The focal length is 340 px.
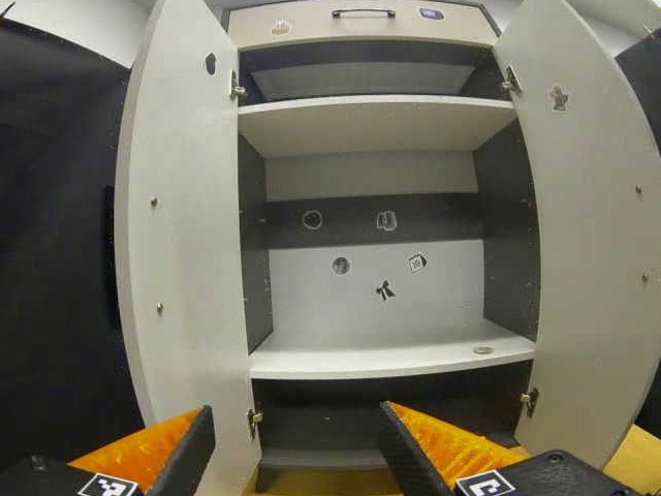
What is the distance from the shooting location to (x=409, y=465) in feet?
0.313

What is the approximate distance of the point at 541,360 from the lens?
16.30 inches

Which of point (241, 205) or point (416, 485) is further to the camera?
point (241, 205)

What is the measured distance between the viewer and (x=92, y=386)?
74.2 cm

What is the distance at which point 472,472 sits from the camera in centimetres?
7.7

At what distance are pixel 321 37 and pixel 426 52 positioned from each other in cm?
18.9

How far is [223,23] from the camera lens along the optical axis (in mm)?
450

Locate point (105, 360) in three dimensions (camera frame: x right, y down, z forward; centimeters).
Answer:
(-70.2, 39.5, 82.2)

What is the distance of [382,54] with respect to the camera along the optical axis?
1.652 ft

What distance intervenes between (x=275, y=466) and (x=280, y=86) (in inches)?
32.03

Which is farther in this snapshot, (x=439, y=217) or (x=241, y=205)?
(x=439, y=217)

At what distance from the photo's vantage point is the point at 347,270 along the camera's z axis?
714mm

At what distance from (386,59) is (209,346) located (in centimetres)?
60.2

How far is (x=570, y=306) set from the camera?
35.7 cm

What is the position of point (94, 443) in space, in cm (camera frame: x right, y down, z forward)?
(-73.8, 70.1, 67.9)

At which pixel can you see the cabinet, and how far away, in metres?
[374, 196], 0.710 metres

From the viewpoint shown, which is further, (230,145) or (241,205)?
(241,205)

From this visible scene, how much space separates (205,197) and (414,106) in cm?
34.9
